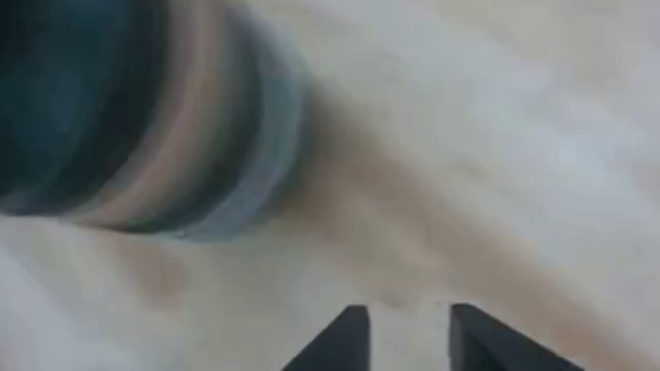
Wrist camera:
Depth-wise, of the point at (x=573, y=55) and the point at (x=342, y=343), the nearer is the point at (x=342, y=343).
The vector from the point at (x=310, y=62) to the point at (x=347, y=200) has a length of 10.9 centimetres.
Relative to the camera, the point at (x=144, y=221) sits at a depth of 29.4 centimetres.
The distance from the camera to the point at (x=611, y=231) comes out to 32.5 centimetres.
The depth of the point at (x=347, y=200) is 39.7 centimetres.
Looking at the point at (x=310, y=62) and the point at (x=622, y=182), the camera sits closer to the point at (x=622, y=182).
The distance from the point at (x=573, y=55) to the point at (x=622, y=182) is 8.5 centimetres.
